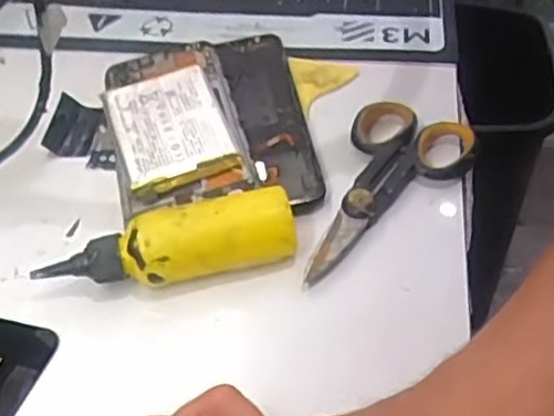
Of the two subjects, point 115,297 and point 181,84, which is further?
point 181,84

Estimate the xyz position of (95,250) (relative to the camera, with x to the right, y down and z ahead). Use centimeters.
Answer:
(-8.4, 2.0, 35.7)

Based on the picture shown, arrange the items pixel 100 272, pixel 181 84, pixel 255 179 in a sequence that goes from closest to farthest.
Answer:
1. pixel 100 272
2. pixel 255 179
3. pixel 181 84

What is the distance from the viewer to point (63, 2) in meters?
0.573

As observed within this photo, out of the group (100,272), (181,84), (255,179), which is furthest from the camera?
(181,84)

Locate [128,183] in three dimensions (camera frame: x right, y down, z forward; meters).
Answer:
(-0.079, -0.014, 0.406)

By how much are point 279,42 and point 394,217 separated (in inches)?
6.91

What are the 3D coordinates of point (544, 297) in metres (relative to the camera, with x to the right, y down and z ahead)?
(0.115, 0.039, 0.298)

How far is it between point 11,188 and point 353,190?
191mm

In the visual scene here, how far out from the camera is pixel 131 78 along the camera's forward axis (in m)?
0.483

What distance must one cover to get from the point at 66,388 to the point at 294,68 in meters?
0.248

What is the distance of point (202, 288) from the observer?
36.5cm

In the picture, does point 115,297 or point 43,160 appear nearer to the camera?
point 115,297

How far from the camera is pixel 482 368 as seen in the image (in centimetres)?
26.7

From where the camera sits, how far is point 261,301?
1.185ft

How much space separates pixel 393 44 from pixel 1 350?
12.20 inches

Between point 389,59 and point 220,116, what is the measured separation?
13.4 cm

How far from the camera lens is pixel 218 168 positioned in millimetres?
408

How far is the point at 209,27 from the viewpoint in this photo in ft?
1.740

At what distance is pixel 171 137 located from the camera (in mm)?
424

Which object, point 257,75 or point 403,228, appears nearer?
point 403,228

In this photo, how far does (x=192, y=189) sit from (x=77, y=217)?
6.3 centimetres

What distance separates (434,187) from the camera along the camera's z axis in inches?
15.72
